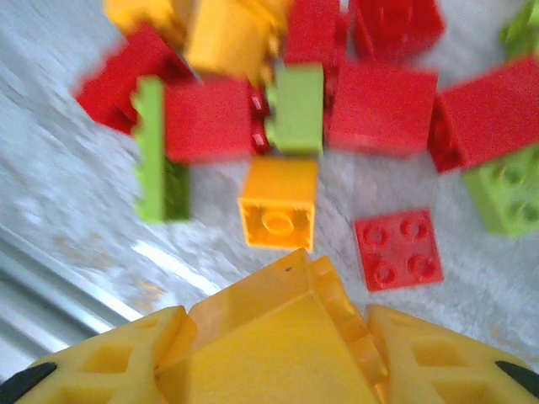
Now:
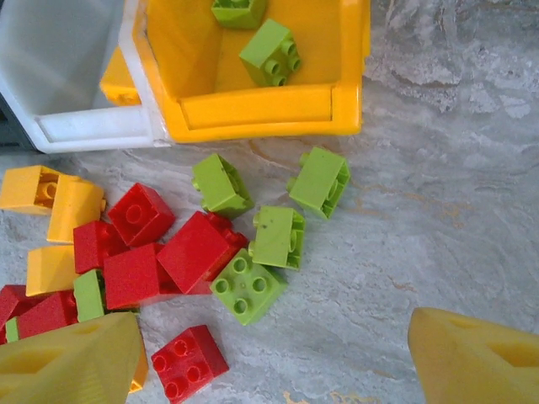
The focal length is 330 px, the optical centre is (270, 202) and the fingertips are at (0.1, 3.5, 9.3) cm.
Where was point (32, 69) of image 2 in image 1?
out of view
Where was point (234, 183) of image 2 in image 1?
out of view
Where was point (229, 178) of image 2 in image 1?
out of view
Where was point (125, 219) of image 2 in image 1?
[376, 15]
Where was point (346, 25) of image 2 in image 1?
out of view
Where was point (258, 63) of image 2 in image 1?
out of view
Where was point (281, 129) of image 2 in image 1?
out of view
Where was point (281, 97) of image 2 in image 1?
out of view
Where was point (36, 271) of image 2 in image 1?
[213, 29]
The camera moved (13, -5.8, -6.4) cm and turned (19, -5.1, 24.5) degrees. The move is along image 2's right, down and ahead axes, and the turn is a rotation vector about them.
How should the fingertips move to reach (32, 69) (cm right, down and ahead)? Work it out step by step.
In image 1: out of view, so can't triangulate
Depth ≈ 23.7 cm
Right of the camera ≈ -17.3 cm
Down from the camera ≈ -9.7 cm
From the fingertips = (right, down, depth) − fingertips = (-17.3, -9.7, 23.7) − (0.1, 3.5, 9.3) = (-17.4, -13.2, 14.4) cm
Between the fingers? no
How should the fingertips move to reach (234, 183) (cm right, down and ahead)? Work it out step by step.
In image 1: out of view, so can't triangulate
Depth ≈ 20.4 cm
Right of the camera = (x − centre x) × depth / focal length = (234 − 270) × 20.4 / 330 = -2.2 cm
Down from the camera = (y − centre y) × depth / focal length = (183 − 202) × 20.4 / 330 = -1.2 cm
From the fingertips = (right, down, depth) − fingertips = (-2.2, -1.2, 20.4) − (0.1, 3.5, 9.3) = (-2.3, -4.7, 11.1) cm
Between the fingers? no
